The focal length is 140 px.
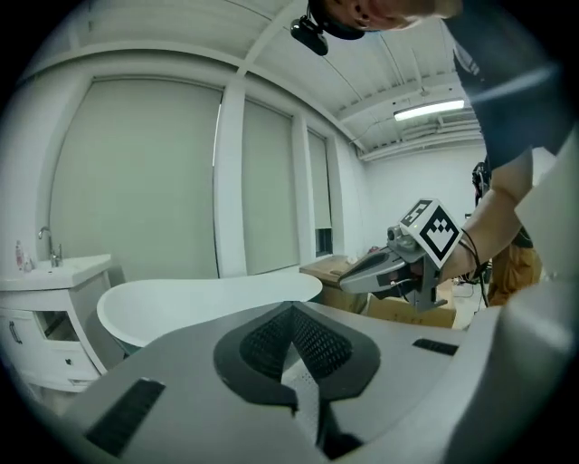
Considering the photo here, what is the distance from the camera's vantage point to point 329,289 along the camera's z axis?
0.984 metres

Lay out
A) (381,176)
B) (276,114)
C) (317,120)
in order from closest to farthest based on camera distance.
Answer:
(276,114)
(317,120)
(381,176)

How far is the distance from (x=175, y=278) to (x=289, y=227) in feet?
4.192

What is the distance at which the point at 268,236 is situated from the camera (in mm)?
1465

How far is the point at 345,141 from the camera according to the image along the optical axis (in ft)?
6.936

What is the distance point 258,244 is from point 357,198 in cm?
203.2

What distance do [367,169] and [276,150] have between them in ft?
8.264

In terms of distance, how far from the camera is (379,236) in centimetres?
287.4

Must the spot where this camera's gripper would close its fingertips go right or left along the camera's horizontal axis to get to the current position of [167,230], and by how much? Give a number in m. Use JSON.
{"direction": "left", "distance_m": 0.945}

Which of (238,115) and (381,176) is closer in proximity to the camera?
(238,115)

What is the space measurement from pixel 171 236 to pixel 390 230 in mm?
1282

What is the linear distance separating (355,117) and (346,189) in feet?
4.150

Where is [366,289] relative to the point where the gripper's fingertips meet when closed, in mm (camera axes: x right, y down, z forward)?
(102, 26, 60)

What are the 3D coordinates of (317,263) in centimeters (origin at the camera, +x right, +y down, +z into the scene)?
(26.4, 27.4, 121.7)

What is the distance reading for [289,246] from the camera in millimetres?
1669

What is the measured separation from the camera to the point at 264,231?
1435 mm

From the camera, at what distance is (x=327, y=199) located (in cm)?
207.0

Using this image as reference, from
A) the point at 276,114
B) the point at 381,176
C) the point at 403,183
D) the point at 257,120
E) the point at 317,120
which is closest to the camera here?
the point at 257,120

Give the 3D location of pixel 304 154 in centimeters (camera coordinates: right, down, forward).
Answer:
(19.1, -98.3, 156.1)

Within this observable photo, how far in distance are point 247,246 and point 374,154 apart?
321.8cm

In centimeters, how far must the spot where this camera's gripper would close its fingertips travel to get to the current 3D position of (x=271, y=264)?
145.6

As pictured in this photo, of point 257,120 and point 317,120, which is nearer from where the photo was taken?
point 257,120

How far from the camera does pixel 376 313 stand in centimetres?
73.5

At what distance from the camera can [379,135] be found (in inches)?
90.28

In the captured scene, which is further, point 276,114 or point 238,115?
point 276,114

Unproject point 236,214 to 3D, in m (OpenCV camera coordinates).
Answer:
(-0.434, -0.157, 1.082)

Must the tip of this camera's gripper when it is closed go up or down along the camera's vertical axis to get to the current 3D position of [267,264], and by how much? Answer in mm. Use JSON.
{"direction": "down", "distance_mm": 290}
